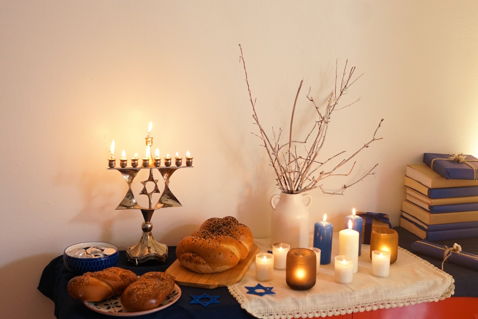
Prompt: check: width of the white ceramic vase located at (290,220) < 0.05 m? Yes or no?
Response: No

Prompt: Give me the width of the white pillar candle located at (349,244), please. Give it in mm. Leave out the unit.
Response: 55

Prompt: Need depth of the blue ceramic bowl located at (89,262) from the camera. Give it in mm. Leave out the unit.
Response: 1337

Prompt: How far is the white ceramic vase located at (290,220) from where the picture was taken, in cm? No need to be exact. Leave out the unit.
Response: 152

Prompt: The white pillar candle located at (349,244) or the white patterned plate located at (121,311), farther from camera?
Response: white pillar candle

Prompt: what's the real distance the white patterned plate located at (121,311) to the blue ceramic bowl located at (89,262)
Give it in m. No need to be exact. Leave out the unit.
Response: 0.20

